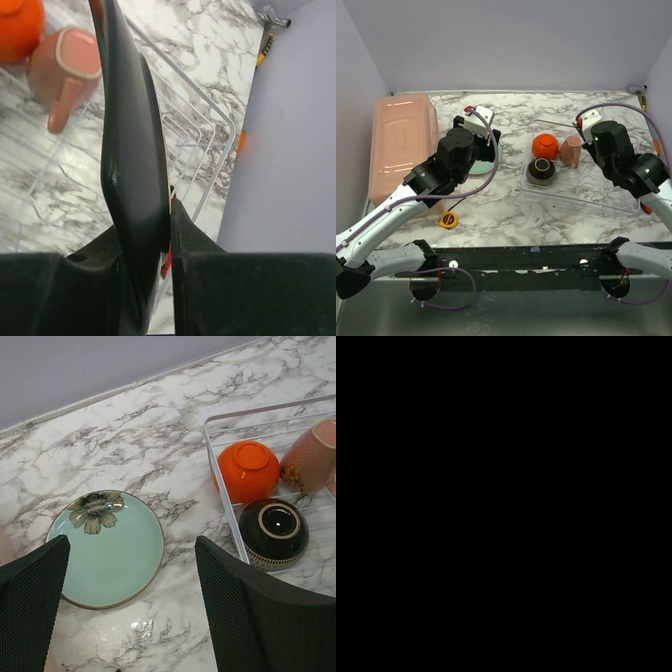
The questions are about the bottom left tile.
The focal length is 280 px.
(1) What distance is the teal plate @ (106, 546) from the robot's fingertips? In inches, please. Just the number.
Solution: 12.5
